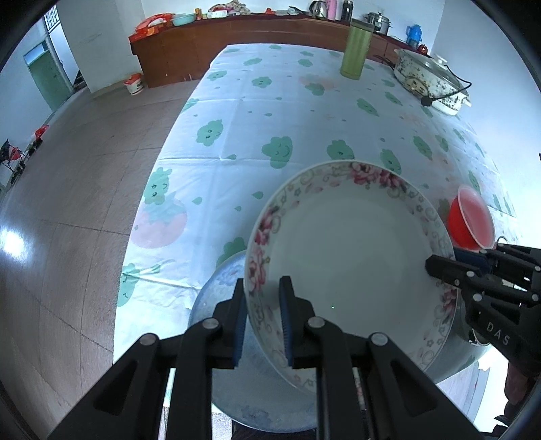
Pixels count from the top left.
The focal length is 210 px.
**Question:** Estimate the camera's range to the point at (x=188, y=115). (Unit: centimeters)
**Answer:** 33.5 centimeters

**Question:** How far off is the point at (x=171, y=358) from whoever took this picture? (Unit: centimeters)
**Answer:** 6.4 centimeters

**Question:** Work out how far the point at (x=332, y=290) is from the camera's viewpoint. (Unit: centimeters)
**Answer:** 14.0 centimeters

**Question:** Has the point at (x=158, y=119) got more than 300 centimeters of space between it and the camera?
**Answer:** no

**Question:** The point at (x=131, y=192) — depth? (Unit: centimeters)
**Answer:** 126.4 centimeters

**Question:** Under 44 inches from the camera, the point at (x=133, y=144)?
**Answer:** no

